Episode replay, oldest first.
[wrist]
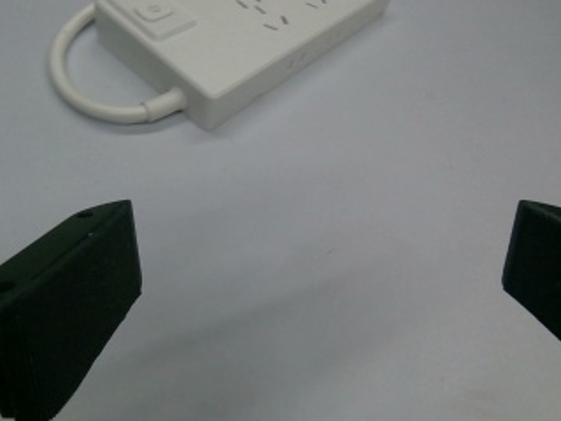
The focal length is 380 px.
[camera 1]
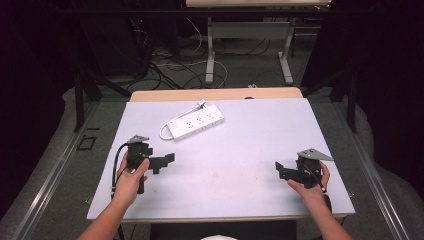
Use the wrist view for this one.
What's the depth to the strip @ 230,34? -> Its depth is about 21.1 cm.
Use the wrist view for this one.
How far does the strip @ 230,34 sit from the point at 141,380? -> ~17.6 cm
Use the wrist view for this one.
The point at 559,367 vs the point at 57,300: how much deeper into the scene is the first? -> Roughly 12.5 cm farther from the camera.
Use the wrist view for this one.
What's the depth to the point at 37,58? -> That's 20.1 cm.
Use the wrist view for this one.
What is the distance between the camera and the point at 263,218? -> Roughly 18.8 cm from the viewpoint.
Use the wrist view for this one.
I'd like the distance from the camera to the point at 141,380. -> The camera is 14.2 cm from the point at 141,380.
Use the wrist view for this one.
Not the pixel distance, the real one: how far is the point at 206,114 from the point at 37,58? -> The distance is about 9.3 cm.
